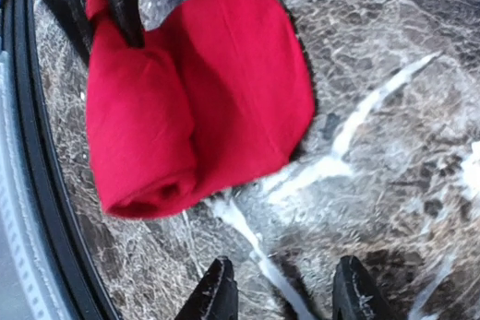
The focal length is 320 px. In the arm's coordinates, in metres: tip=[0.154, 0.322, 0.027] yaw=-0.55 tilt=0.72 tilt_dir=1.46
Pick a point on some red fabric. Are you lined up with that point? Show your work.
Red fabric: pixel (234, 105)
Where the gripper would land if it went straight down: (308, 256)
Gap right in the picture ≈ -0.023 m
Gap up in the picture ≈ 0.049 m
Picture right, in the arm's axes = (cos(yaw), sin(yaw)) = (cos(-0.55), sin(-0.55)) = (0.853, -0.523)
Picture up, in the arm's axes = (-sin(yaw), cos(yaw)) = (0.523, 0.853)
Move = gap right * picture right + gap up * picture up = -0.023 * (0.853, -0.523) + 0.049 * (0.523, 0.853) = (0.006, 0.054) m
Goal = tip + move = (0.154, 0.322) + (0.006, 0.054) = (0.160, 0.376) m
Distance to move = sqrt(0.006^2 + 0.054^2) = 0.054 m
Lined up (within 0.02 m)? 0.054 >= 0.02, so no
